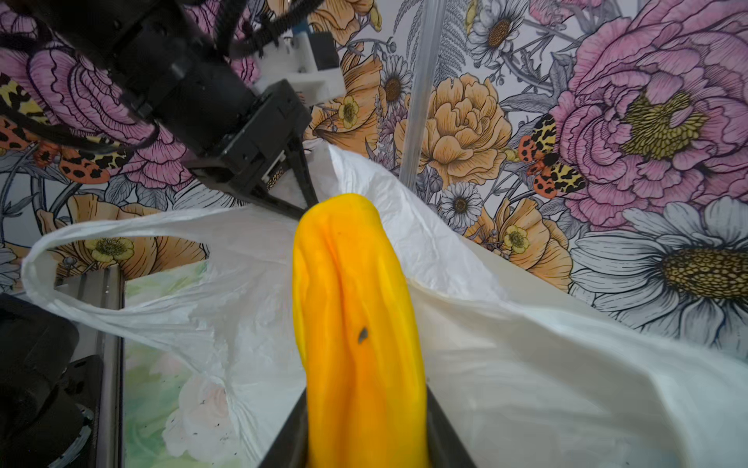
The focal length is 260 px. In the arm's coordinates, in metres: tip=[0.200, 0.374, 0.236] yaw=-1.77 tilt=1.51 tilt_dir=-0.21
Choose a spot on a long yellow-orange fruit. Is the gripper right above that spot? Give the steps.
Long yellow-orange fruit: at (354, 319)
Going straight down, the gripper lands at: (368, 394)
Gap right in the picture ≈ -0.007 m
Gap up in the picture ≈ 0.004 m
Picture right, in the arm's axes = (cos(yaw), sin(yaw)) = (cos(-1.77), sin(-1.77)) = (-0.198, -0.980)
Picture up, in the arm's axes = (-sin(yaw), cos(yaw)) = (0.980, -0.198)
Move = gap right × picture right + gap up × picture up = -0.007 × (-0.198, -0.980) + 0.004 × (0.980, -0.198) = (0.005, 0.006) m
Goal = tip + move = (0.200, 0.374) + (0.005, 0.006) = (0.205, 0.380) m
Distance to move = √(0.005² + 0.006²) = 0.008 m
Lined up (within 0.02 m)? 0.008 < 0.02, so yes
